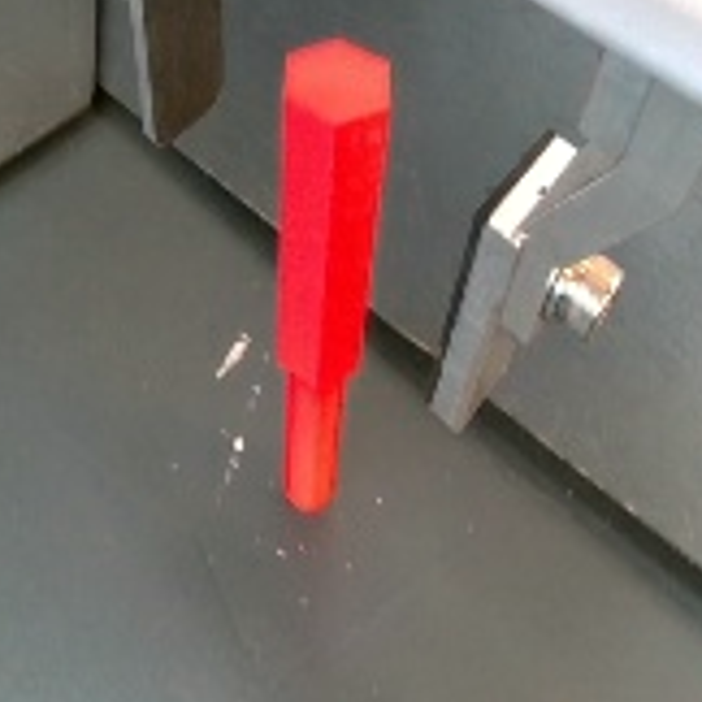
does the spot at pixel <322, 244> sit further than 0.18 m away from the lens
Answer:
no
